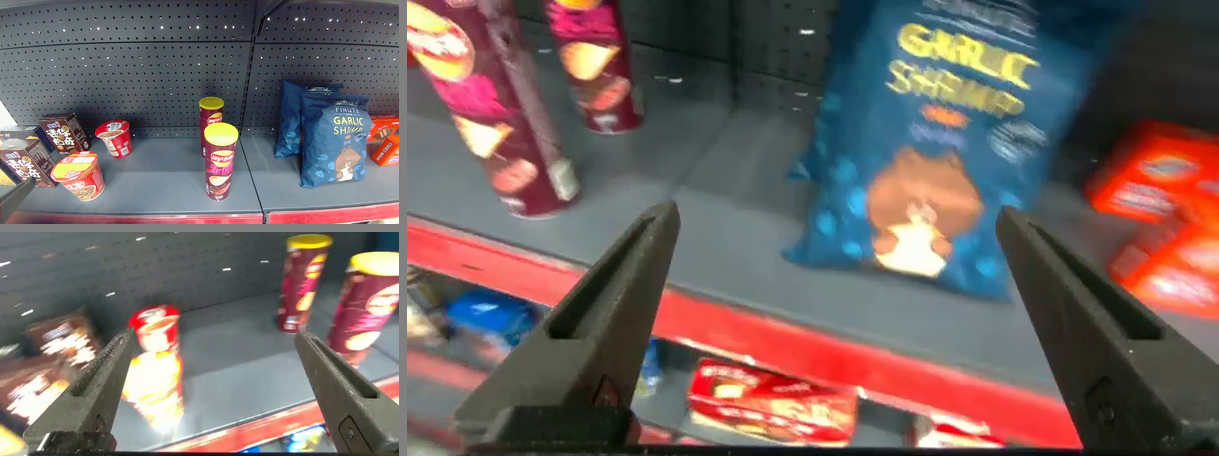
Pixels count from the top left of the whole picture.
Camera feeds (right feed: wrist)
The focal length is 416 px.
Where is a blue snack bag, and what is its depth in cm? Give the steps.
Position in the image: (940, 139)
Endpoints: (843, 91), (1048, 160)
Apparent size = sqrt((1048 - 843)^2 + (160 - 91)^2) = 216 px
Real size ≈ 16.7 cm
Distance = focal length * real size / apparent size = 416 * 16.7 / 216 = 32.2 cm
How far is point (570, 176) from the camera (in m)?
0.391
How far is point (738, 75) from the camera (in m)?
0.530
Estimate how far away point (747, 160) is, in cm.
47.4
